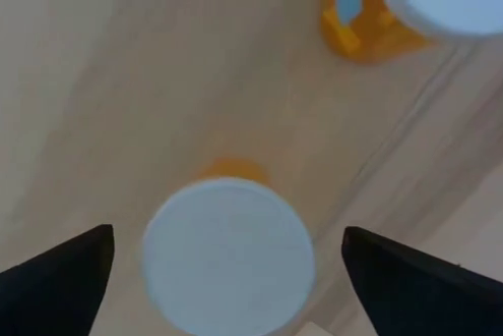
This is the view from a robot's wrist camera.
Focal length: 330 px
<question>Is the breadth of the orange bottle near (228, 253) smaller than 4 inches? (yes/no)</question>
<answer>yes</answer>
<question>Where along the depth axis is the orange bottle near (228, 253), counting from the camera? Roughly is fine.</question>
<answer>8 centimeters</answer>
